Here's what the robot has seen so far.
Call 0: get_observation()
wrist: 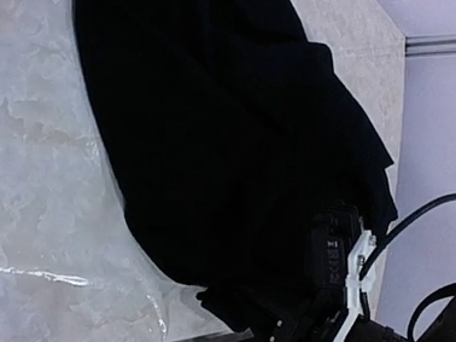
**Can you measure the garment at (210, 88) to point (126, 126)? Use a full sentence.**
distance from the garment at (210, 88) to point (126, 126) is roughly 3.1 inches

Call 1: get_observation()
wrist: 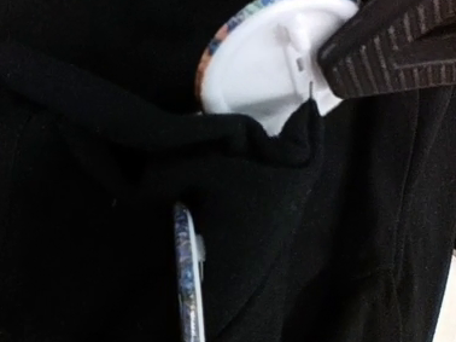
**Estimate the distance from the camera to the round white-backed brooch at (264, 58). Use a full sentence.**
The z-distance from the camera to the round white-backed brooch at (264, 58) is 3.3 inches.

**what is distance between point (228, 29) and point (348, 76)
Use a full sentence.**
The direct distance between point (228, 29) and point (348, 76) works out to 1.2 inches.

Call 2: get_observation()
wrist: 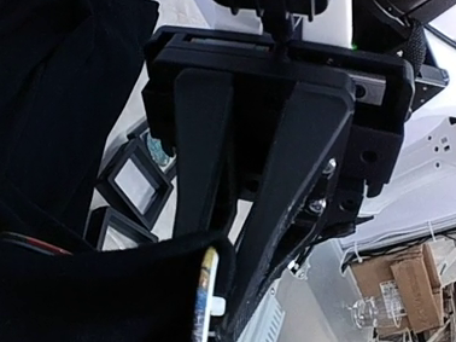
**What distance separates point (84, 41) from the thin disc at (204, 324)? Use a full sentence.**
In the real scene, point (84, 41) and the thin disc at (204, 324) are separated by 14.1 inches, point to point.

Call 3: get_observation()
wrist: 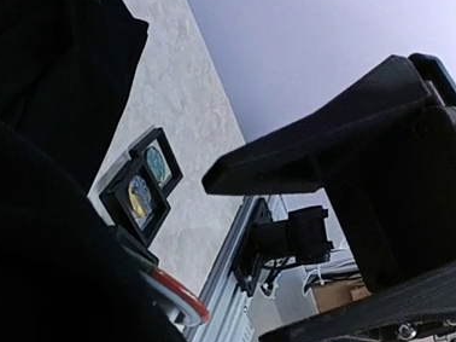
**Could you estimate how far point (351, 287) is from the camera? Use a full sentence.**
The depth at point (351, 287) is 36.7 inches.

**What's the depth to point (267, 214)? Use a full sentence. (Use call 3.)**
The estimated depth of point (267, 214) from the camera is 30.3 inches.

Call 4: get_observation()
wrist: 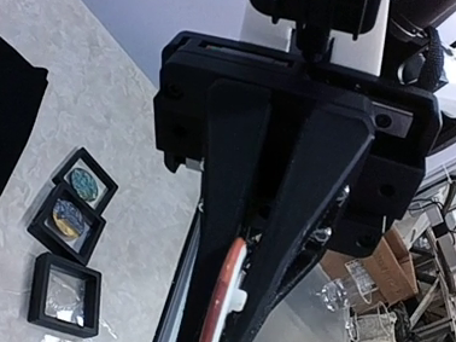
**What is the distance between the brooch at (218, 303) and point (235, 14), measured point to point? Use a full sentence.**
In the real scene, the brooch at (218, 303) and point (235, 14) are separated by 26.4 inches, point to point.

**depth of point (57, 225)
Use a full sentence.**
The depth at point (57, 225) is 15.8 inches.

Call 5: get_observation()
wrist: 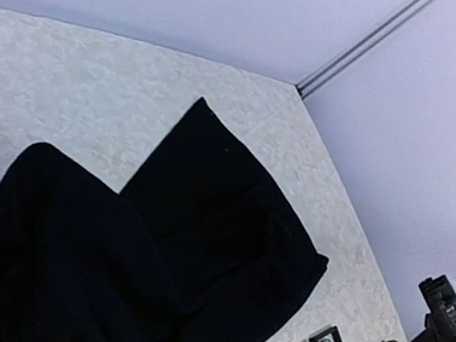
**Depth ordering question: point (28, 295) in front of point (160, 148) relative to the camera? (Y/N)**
Y

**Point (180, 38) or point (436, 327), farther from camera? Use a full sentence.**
Between point (436, 327) and point (180, 38), the one that lies farther from the camera is point (180, 38).

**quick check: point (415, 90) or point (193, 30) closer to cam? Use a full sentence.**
Between point (415, 90) and point (193, 30), the lens is nearest to point (193, 30).

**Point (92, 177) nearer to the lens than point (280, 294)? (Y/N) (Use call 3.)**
Y

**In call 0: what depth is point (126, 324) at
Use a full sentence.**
The range from the camera to point (126, 324) is 11.5 inches.

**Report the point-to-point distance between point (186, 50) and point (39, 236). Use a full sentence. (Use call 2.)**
Measured in 3D, the distance from point (186, 50) to point (39, 236) is 8.3 inches.

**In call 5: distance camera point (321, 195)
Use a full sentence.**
The camera sees point (321, 195) at a depth of 31.3 inches.

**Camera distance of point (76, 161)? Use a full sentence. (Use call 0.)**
The image puts point (76, 161) at a depth of 10.1 inches.

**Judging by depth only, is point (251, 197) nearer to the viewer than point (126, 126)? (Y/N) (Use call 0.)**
N

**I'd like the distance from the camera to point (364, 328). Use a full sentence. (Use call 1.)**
The camera's distance to point (364, 328) comes out to 6.1 inches.

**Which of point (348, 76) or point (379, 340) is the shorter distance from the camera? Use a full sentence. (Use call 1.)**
Depth-wise, of point (348, 76) and point (379, 340), the nearer is point (348, 76).

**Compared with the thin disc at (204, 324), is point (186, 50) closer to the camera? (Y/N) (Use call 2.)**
N

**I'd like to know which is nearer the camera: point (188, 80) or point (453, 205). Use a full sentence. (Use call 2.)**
Of point (188, 80) and point (453, 205), nearest the camera position is point (188, 80).

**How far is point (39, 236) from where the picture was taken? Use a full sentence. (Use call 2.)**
The z-distance from the camera to point (39, 236) is 11.3 inches.

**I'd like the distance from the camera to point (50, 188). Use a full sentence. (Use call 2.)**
From where the picture was taken, point (50, 188) is about 12.5 inches away.

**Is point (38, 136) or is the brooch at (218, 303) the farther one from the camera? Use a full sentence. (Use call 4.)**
Looking at point (38, 136) and the brooch at (218, 303), the one further back is point (38, 136).

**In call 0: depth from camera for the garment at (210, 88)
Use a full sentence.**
The depth at the garment at (210, 88) is 12.8 inches.

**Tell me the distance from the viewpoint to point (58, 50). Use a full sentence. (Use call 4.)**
From the look of it, point (58, 50) is 21.5 inches from the camera.

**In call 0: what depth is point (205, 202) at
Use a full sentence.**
In camera coordinates, point (205, 202) has a depth of 13.2 inches.

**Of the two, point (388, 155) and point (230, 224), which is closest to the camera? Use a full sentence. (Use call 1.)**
Looking at point (388, 155) and point (230, 224), the camera sits closer to point (230, 224).

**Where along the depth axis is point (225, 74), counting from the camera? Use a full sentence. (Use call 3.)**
Point (225, 74) has a depth from the camera of 31.2 inches.

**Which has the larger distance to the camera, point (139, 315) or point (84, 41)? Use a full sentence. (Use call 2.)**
As for point (139, 315) and point (84, 41), the farther away is point (84, 41).

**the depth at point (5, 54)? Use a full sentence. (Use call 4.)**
Seen from the camera, point (5, 54) lies at a depth of 17.5 inches.

